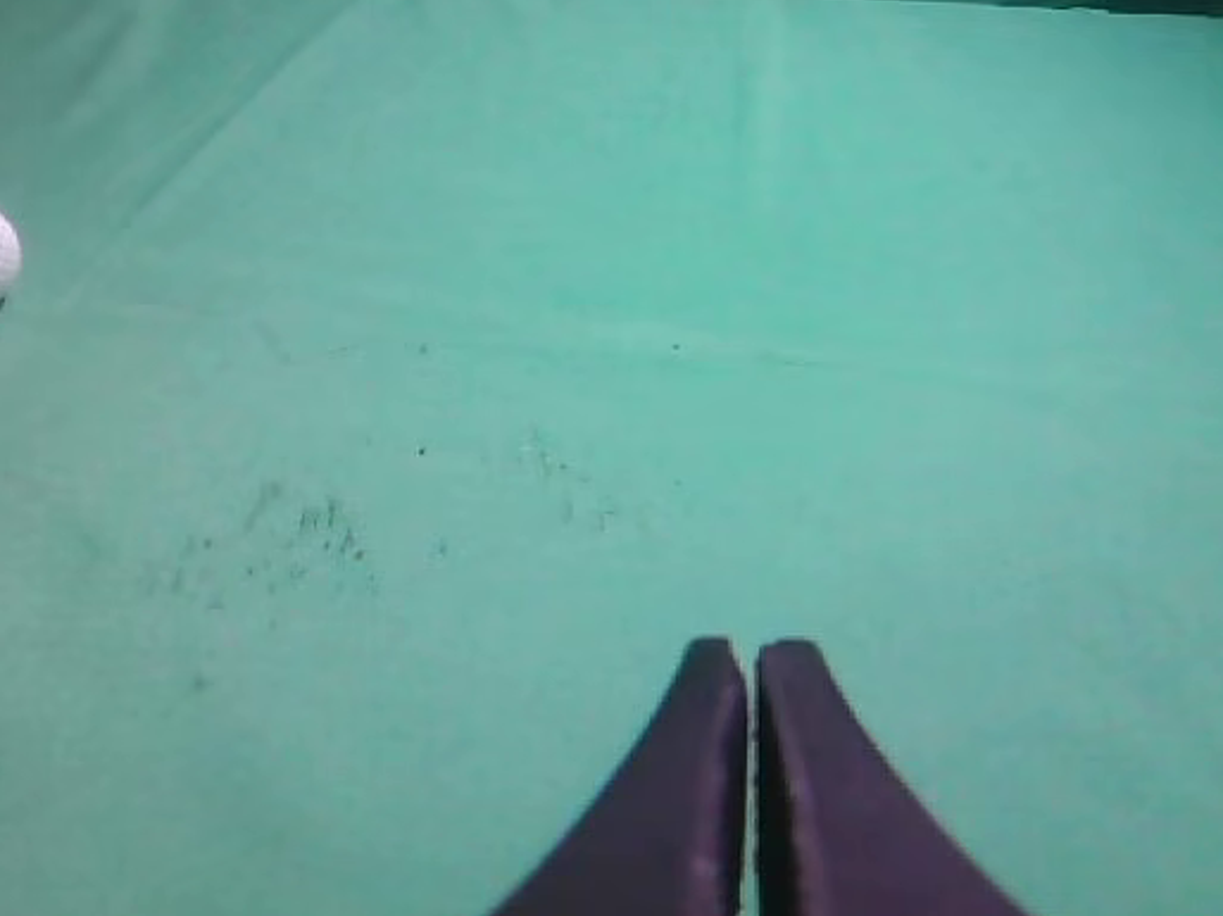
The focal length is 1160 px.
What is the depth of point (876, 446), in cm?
36.2
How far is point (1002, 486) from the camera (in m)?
0.349
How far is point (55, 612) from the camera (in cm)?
30.3
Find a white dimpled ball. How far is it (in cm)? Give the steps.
Position in the image: (3, 253)
Opposite edges: (3, 217), (3, 298)
Size in the image = 298 − 217 = 81 px
Real size ≈ 2.8 cm
Depth = focal length × real size ÷ size in the image = 1160 × 2.8 ÷ 81 = 40.1 cm
